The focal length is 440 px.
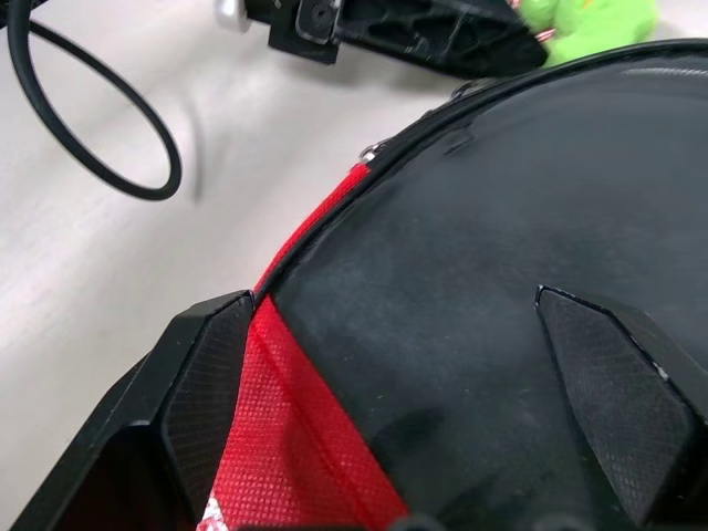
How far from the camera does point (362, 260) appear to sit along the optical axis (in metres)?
0.121

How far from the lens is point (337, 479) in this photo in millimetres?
89

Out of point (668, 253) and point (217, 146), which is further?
point (217, 146)

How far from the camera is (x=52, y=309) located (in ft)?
0.600

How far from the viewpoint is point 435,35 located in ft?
0.523

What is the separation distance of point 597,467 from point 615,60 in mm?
120

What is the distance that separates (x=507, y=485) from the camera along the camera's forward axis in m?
0.088

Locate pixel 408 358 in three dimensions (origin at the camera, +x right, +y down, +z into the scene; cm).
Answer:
(1.5, 2.3, 10.7)

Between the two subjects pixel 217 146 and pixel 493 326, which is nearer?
pixel 493 326

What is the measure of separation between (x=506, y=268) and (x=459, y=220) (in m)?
0.018

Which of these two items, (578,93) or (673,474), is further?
(578,93)

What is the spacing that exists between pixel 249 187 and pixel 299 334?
105mm

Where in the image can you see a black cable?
(111, 112)

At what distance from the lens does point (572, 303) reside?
88 millimetres

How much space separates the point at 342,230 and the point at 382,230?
1.1 centimetres

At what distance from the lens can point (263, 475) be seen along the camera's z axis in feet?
0.308

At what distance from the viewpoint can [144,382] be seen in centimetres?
6.4

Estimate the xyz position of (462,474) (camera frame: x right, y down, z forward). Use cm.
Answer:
(2.4, 4.4, 9.0)
